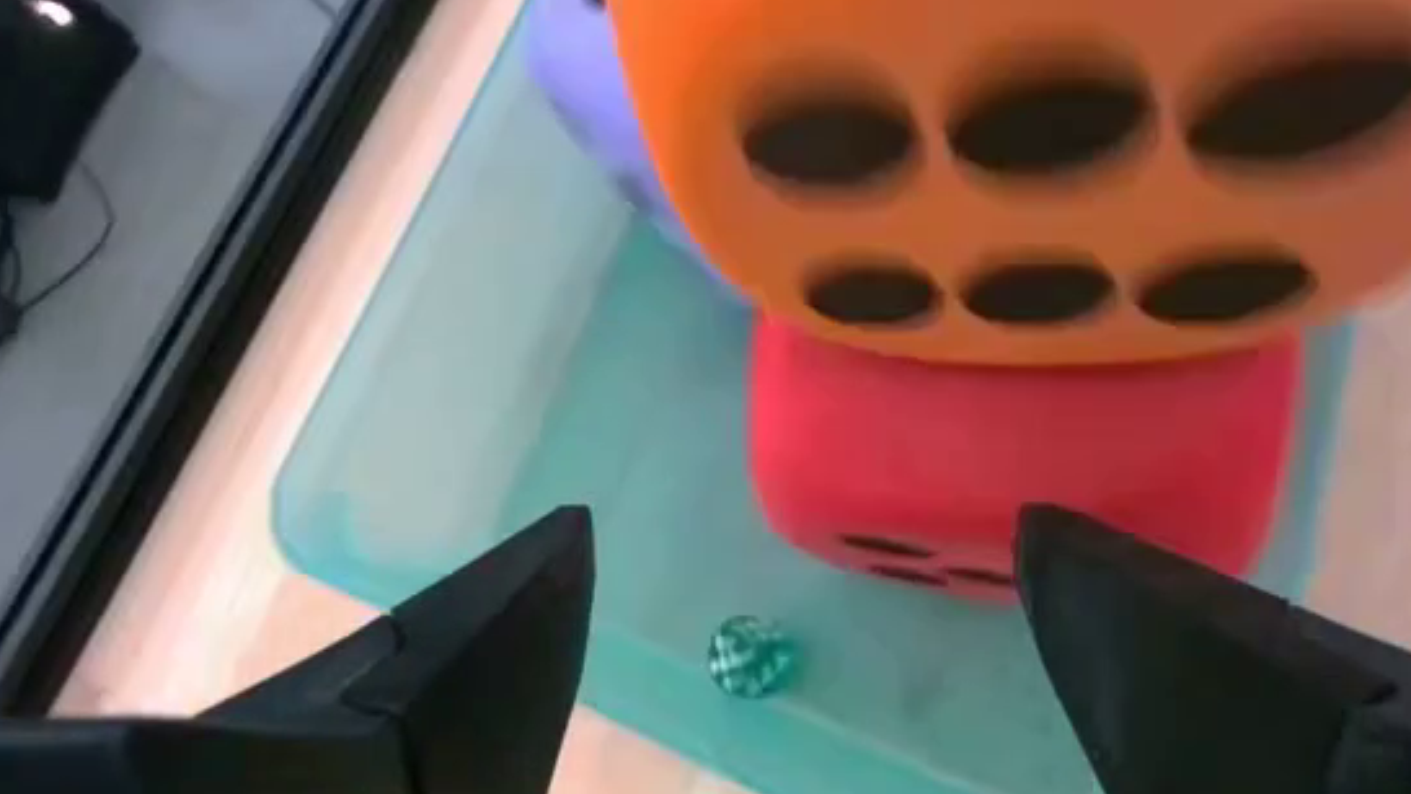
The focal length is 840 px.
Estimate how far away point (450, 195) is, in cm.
28.5
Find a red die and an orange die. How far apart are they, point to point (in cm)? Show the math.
Red die: at (1019, 440), depth ≈ 11.6 cm
Orange die: at (1032, 120), depth ≈ 6.8 cm
Gap across the image ≈ 3.3 cm
Depth gap = 11.6 - 6.8 = 4.8 cm
Total distance = √(gap across the image² + depth gap²) = √(3.3² + 4.8²) = 5.8 cm
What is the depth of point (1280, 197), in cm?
7.2
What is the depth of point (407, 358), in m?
0.266
